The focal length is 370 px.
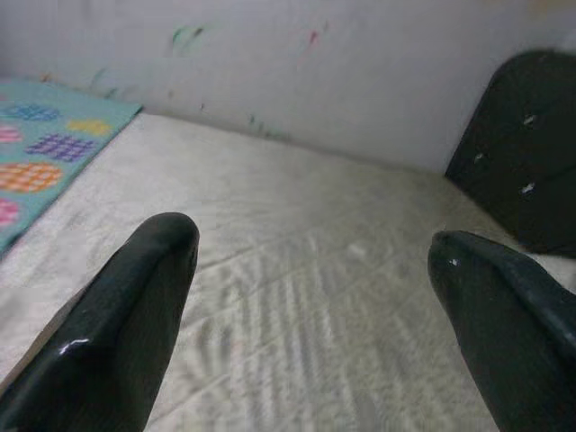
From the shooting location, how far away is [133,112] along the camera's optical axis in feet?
3.852

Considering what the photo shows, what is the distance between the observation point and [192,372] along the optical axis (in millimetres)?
472

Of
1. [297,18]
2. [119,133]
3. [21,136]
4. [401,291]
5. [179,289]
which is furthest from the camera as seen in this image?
[297,18]

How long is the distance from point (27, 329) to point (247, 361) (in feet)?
0.927

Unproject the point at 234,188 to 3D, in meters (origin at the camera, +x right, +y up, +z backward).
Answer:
(-0.151, 0.073, -0.938)

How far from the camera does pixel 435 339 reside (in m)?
0.653

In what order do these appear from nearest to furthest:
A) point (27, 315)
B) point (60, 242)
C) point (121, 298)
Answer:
1. point (121, 298)
2. point (27, 315)
3. point (60, 242)

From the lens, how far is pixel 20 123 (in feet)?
2.980

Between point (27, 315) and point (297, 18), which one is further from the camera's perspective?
point (297, 18)

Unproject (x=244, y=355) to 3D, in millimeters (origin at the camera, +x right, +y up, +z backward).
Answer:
(-69, -193, -514)

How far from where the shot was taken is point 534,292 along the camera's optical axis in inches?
2.58

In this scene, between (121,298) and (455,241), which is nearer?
(121,298)

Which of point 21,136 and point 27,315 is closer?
point 27,315

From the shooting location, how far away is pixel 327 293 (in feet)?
2.228

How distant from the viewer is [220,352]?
50.9cm

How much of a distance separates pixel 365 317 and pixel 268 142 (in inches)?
32.31

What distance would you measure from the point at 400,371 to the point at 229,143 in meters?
0.875

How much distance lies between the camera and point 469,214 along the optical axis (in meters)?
1.223

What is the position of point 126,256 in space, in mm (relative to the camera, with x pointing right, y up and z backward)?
(-34, -8, -75)

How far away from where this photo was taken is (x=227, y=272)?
65.7 centimetres

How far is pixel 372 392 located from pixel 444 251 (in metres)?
0.490

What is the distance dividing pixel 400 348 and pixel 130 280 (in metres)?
0.616

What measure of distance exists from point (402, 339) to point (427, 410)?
0.420ft
